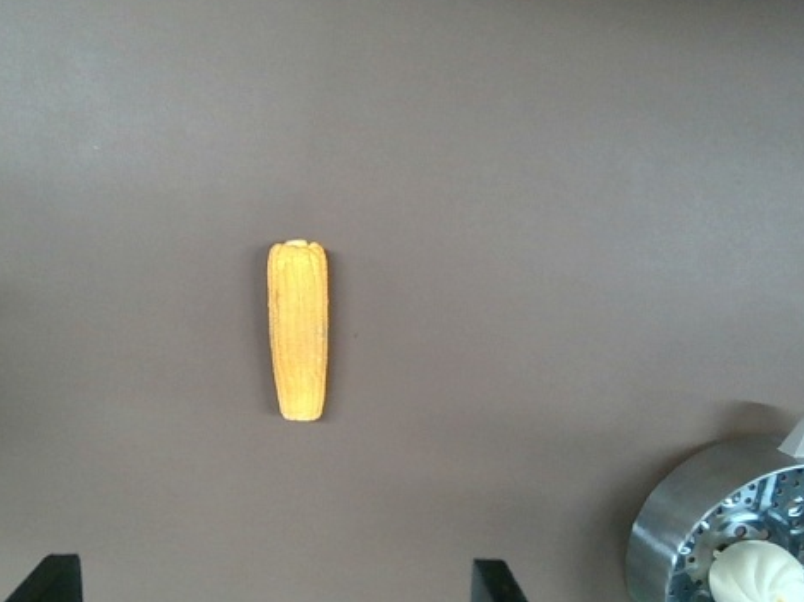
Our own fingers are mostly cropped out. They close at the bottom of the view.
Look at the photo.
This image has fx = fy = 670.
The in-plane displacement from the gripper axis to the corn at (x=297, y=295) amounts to 0.4 inches left and 1.8 inches up.
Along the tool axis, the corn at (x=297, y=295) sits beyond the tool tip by 15.6 inches.
